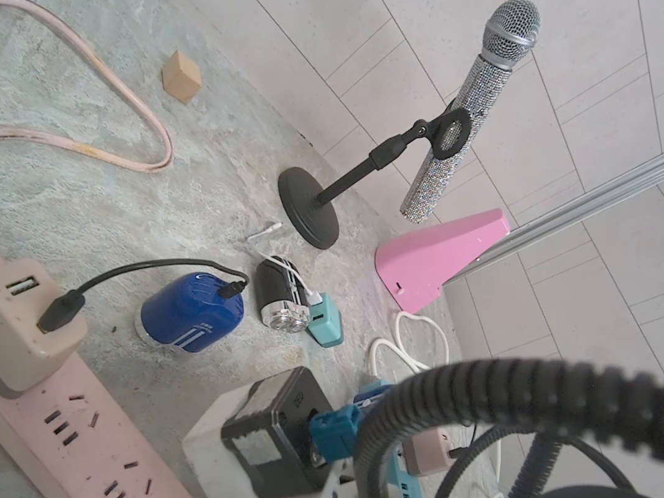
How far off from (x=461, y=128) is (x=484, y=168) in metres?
0.405

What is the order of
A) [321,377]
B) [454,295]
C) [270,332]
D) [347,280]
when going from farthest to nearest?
[454,295], [347,280], [321,377], [270,332]

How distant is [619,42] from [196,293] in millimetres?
760

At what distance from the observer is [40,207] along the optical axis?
0.258 m

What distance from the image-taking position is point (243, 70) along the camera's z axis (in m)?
0.629

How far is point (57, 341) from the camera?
179 millimetres

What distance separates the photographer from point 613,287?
89.6cm

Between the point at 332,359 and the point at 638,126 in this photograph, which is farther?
the point at 638,126

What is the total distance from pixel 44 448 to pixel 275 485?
13.0 centimetres

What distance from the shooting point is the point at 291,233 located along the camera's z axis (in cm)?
52.3

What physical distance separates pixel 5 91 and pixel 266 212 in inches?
10.56

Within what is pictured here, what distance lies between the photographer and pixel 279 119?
650 mm

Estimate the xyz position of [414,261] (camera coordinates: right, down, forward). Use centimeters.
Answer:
(13.2, 2.5, 69.5)

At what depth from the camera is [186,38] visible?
522 mm

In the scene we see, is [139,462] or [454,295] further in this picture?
[454,295]

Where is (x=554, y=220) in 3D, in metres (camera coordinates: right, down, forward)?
(0.504, -0.052, 1.004)

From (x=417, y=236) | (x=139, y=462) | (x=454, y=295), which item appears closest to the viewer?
(x=139, y=462)

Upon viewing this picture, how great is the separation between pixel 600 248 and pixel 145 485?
1006 mm

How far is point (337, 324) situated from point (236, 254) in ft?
0.441

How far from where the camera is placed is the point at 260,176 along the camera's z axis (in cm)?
51.9

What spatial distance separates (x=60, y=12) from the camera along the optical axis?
0.353m

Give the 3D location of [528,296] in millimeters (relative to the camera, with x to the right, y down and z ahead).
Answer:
(449, 110, 990)

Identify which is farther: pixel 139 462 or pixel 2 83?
pixel 2 83
